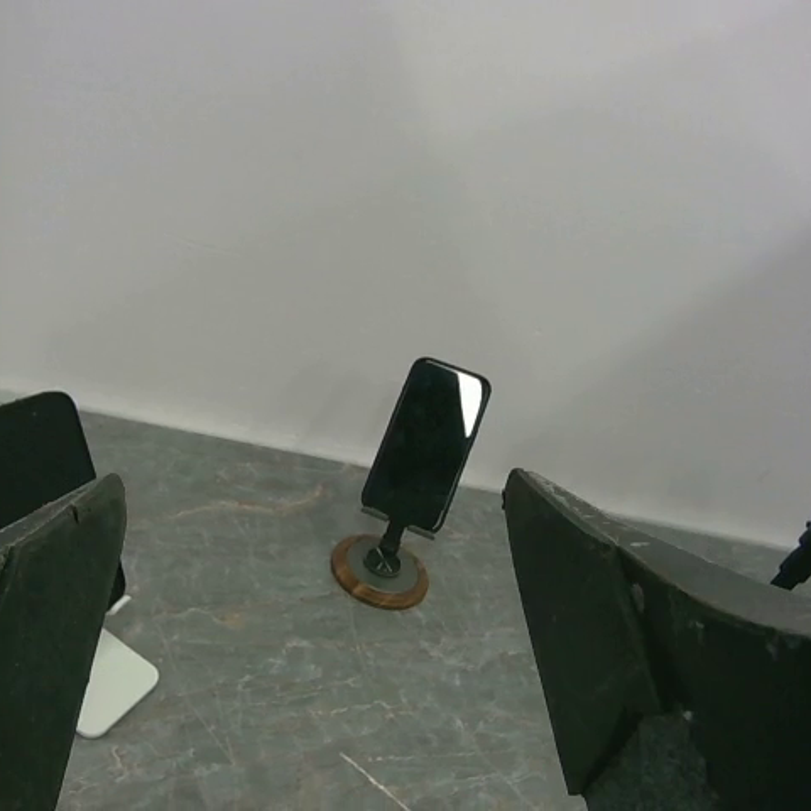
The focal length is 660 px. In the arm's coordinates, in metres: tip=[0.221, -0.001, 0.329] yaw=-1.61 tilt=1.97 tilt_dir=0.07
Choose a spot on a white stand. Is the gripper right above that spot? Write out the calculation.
White stand: at (122, 676)
Where the gripper would land: below the image
Error right in the image: about -0.062 m
Error up in the image: about 0.194 m
Image right, in the arm's axes = (cos(yaw), sin(yaw)) = (cos(-1.61), sin(-1.61)) = (-0.039, -0.999)
Image up, in the arm's axes = (-sin(yaw), cos(yaw)) = (0.999, -0.039)
Move = error right * image right + error up * image up = -0.062 * (-0.039, -0.999) + 0.194 * (0.999, -0.039) = (0.196, 0.054) m
New position = tip + move = (0.221, -0.001) + (0.196, 0.054) = (0.417, 0.053) m
Distance to move = sqrt(0.196^2 + 0.054^2) = 0.203 m
Lined up (within 0.02 m)? 0.203 >= 0.02, so no
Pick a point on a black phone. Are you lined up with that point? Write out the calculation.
Black phone: at (426, 443)
Where the gripper would land: below the image
Error right in the image: about 0.140 m
Error up in the image: about 0.383 m
Image right, in the arm's axes = (cos(yaw), sin(yaw)) = (cos(-1.61), sin(-1.61)) = (-0.039, -0.999)
Image up, in the arm's axes = (-sin(yaw), cos(yaw)) = (0.999, -0.039)
Move = error right * image right + error up * image up = 0.140 * (-0.039, -0.999) + 0.383 * (0.999, -0.039) = (0.377, -0.155) m
New position = tip + move = (0.221, -0.001) + (0.377, -0.155) = (0.598, -0.156) m
Distance to move = sqrt(0.377^2 + (-0.155)^2) = 0.408 m
Lined up (within 0.02 m)? 0.408 >= 0.02, so no
